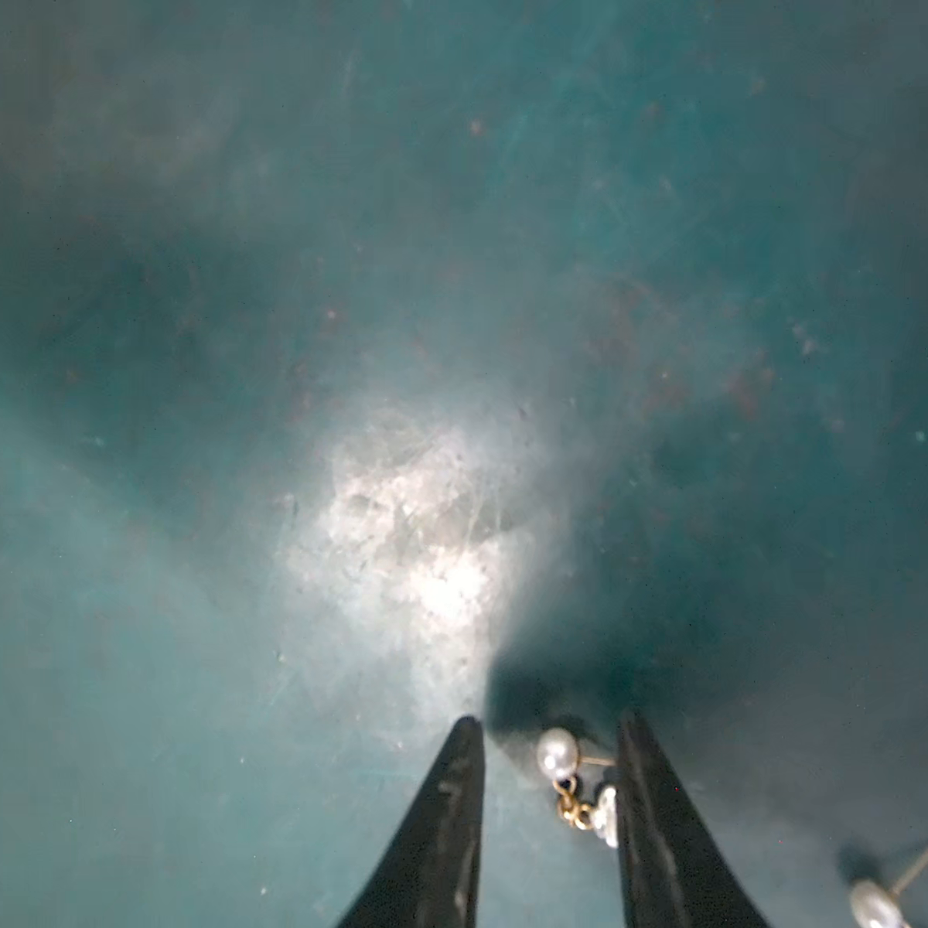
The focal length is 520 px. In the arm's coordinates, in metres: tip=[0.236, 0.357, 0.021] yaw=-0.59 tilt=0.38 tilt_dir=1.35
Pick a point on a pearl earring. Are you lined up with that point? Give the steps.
Pearl earring: at (557, 751)
Where the gripper would land: (557, 721)
Gap right in the image ~ 0.001 m
Gap up in the image ~ -0.004 m
Image right, in the arm's axes = (cos(yaw), sin(yaw)) = (cos(-0.59), sin(-0.59)) = (0.831, -0.556)
Image up, in the arm's axes = (-sin(yaw), cos(yaw)) = (0.556, 0.831)
Move = gap right * image right + gap up * image up = 0.001 * (0.831, -0.556) + (-0.004) * (0.556, 0.831) = (-0.001, -0.004) m
Goal = tip + move = (0.236, 0.357) + (-0.001, -0.004) = (0.235, 0.353) m
Distance to move = sqrt((-0.001)**2 + (-0.004)**2) = 0.004 m
Lined up (within 0.02 m)? 0.004 < 0.02, so yes
